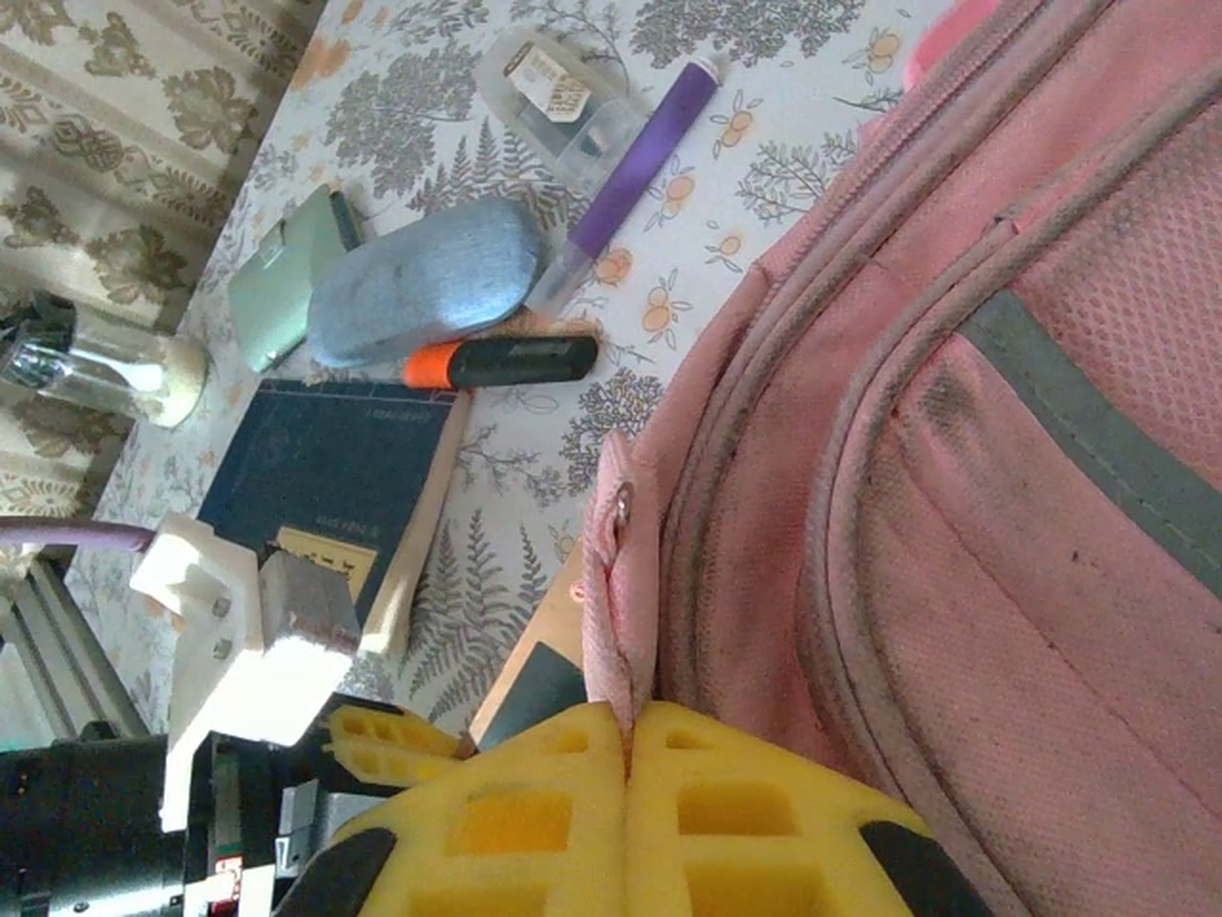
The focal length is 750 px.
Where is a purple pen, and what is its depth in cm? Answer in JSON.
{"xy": [680, 106], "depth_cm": 32.4}
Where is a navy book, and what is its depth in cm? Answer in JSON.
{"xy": [333, 476], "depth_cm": 39.3}
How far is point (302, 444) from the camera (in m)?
0.42
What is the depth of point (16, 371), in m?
0.45
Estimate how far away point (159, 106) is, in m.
0.58
